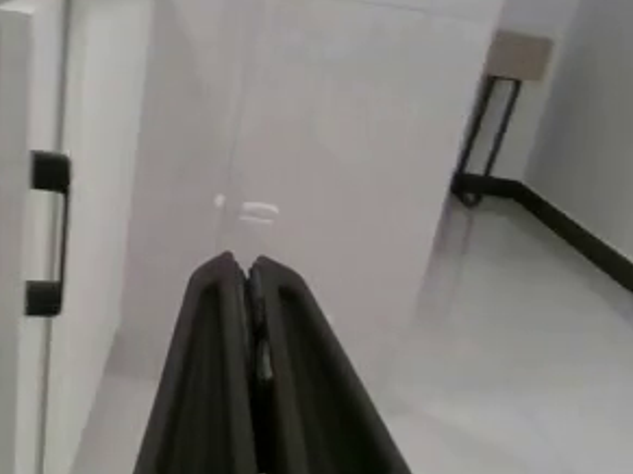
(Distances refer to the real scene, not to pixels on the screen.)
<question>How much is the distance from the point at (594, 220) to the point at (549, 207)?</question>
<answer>0.27 m</answer>
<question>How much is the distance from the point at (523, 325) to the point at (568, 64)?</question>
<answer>1.40 m</answer>
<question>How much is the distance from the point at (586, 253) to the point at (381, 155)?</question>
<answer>1.48 m</answer>
